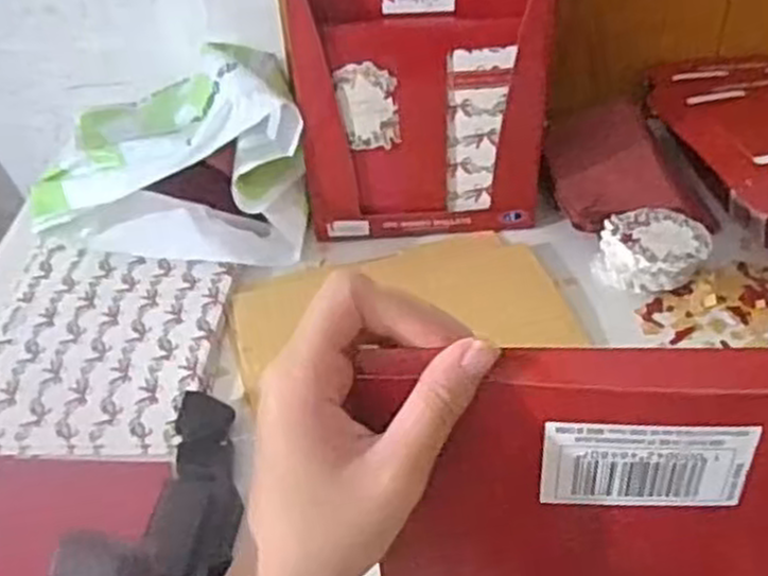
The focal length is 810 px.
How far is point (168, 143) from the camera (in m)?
0.682
